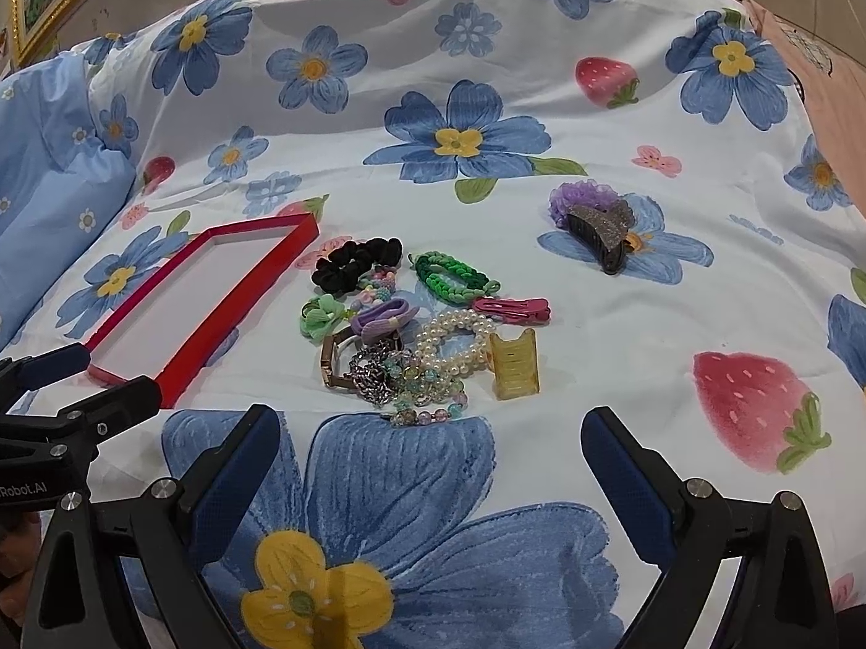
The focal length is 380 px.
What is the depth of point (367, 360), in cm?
26.2
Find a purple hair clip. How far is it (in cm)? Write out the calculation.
Pixel: (387, 318)
Opposite edges: (355, 333), (410, 306)
Apparent size = √((410 − 355)² + (333 − 306)²) = 61 px
Physical size ≈ 4.7 cm
Distance = focal length × physical size ÷ apparent size = 380 × 4.7 ÷ 61 = 29.3 cm
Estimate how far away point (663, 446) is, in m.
0.170
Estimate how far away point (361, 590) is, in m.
0.136
